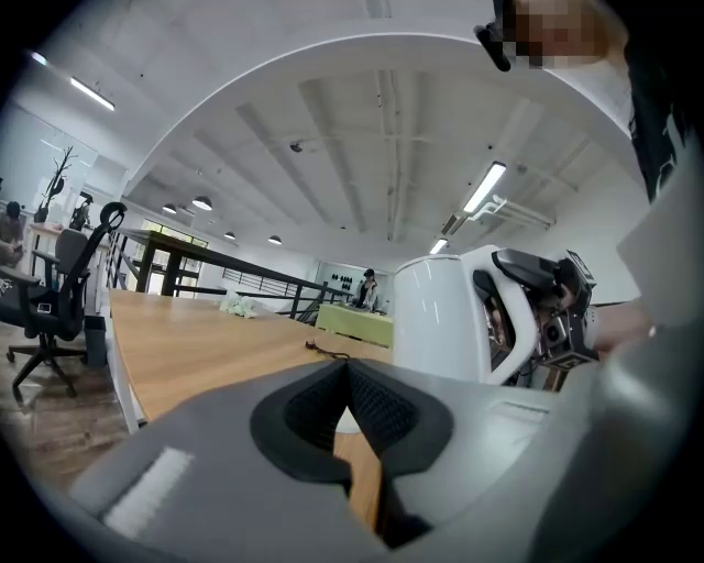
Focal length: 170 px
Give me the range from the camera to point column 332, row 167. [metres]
3.381 metres

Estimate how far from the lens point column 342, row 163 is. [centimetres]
340.1 centimetres

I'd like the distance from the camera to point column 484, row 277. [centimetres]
17.9 centimetres

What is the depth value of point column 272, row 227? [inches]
280.6 inches

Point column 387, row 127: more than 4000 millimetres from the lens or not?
no

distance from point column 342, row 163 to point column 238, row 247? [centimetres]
656.0 centimetres

